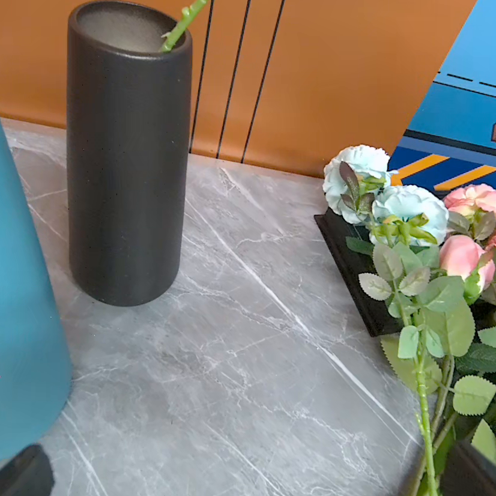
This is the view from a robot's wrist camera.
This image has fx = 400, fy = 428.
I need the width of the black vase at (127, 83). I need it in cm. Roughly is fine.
8 centimeters
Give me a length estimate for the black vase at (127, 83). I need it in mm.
216 millimeters
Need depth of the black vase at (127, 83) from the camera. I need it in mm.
225 millimeters
